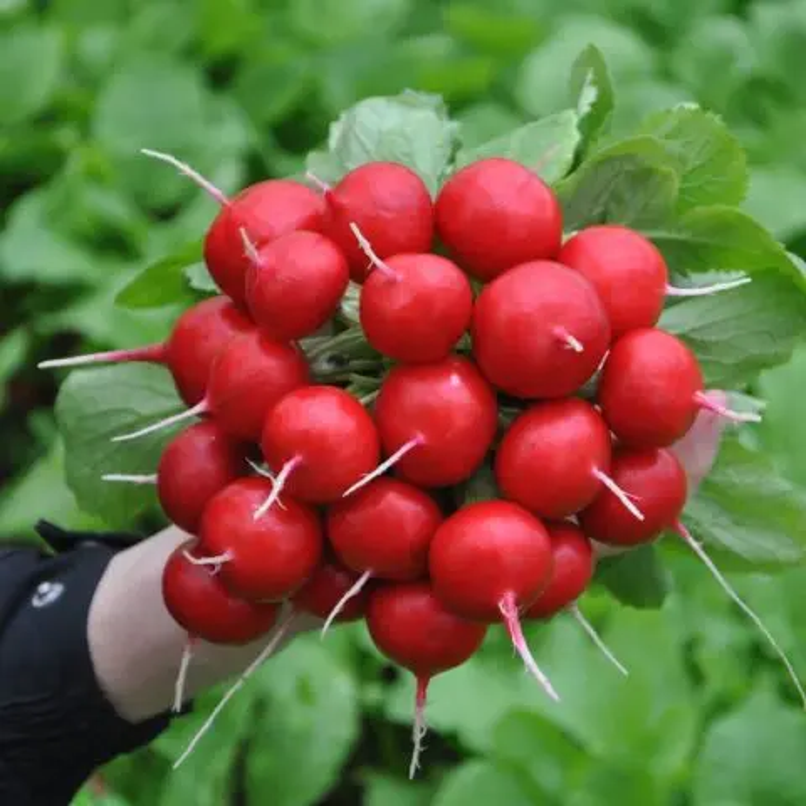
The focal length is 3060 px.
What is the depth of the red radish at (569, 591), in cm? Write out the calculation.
Edge pixels: (576, 525), (618, 670)
Physical size ≈ 3.6 cm
Apparent size = √((618 − 576)² + (670 − 525)²) = 151 px
Depth = focal length × physical size / apparent size = 3060 × 3.6 / 151 = 73.0 cm
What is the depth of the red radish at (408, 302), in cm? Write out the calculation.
Edge pixels: (359, 308), (472, 308)
Physical size ≈ 2.6 cm
Apparent size = 472 − 359 = 113 px
Depth = focal length × physical size / apparent size = 3060 × 2.6 / 113 = 70.4 cm
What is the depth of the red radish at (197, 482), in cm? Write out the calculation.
Edge pixels: (226, 434), (165, 514)
Physical size ≈ 2.4 cm
Apparent size = √((226 − 165)² + (514 − 434)²) = 101 px
Depth = focal length × physical size / apparent size = 3060 × 2.4 / 101 = 72.7 cm
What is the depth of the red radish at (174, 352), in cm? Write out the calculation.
Edge pixels: (38, 367), (226, 296)
Physical size ≈ 4.9 cm
Apparent size = √((226 − 38)² + (367 − 296)²) = 201 px
Depth = focal length × physical size / apparent size = 3060 × 4.9 / 201 = 74.6 cm
